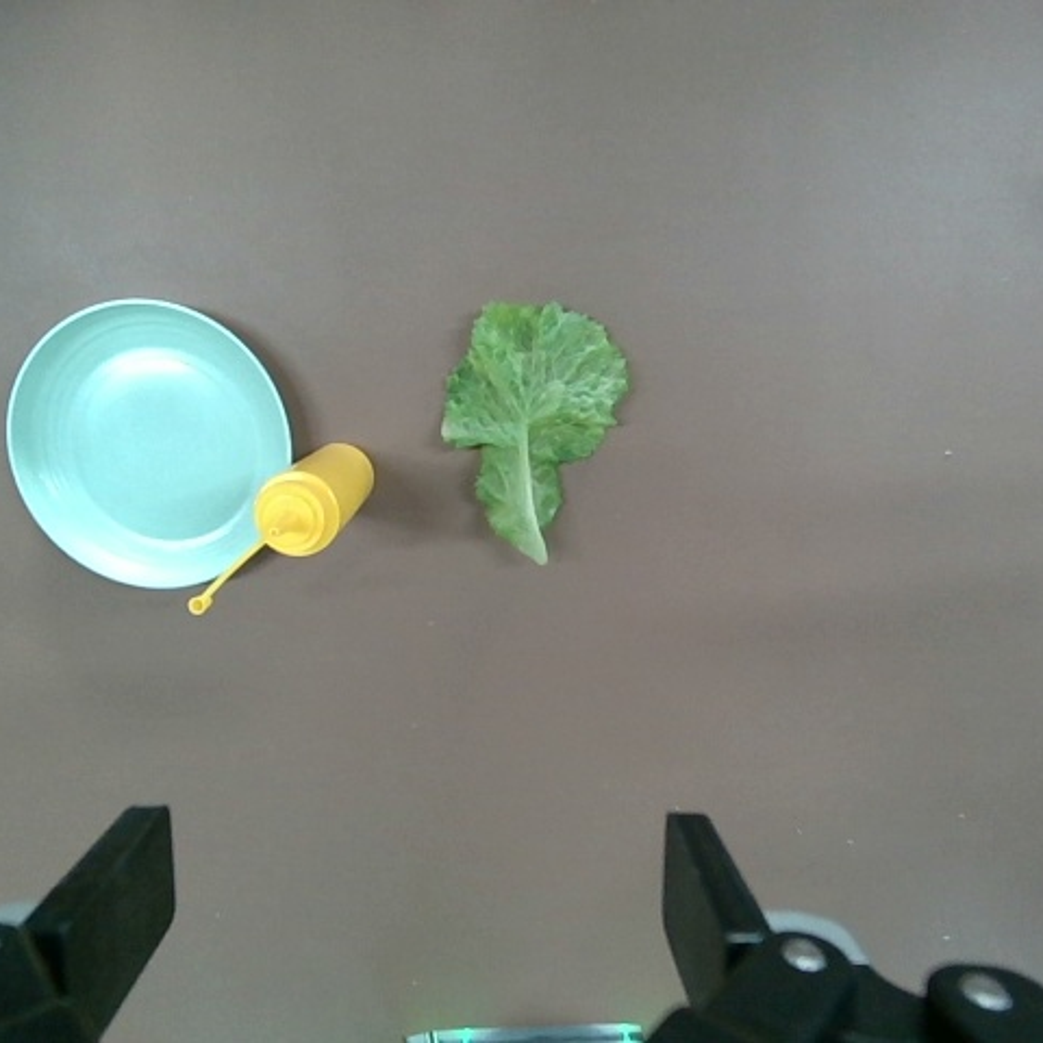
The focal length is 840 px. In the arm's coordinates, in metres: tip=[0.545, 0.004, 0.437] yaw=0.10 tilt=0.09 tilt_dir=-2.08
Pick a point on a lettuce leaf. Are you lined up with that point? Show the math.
Lettuce leaf: at (535, 390)
Spot straight below the gripper: (491, 495)
Error right in the image ≈ 0.030 m
Error up in the image ≈ 0.070 m
Image right, in the arm's axes = (cos(yaw), sin(yaw)) = (cos(0.10), sin(0.10)) = (0.995, 0.100)
Image up, in the arm's axes = (-sin(yaw), cos(yaw)) = (-0.100, 0.995)
Move = error right × image right + error up × image up = 0.030 × (0.995, 0.100) + 0.070 × (-0.100, 0.995) = (0.023, 0.073) m
Target = tip + move = (0.545, 0.004) + (0.023, 0.073) = (0.568, 0.077) m
Distance to move = √(0.023² + 0.073²) = 0.077 m
Lined up (within 0.02 m)? 0.077 ≥ 0.02, so no
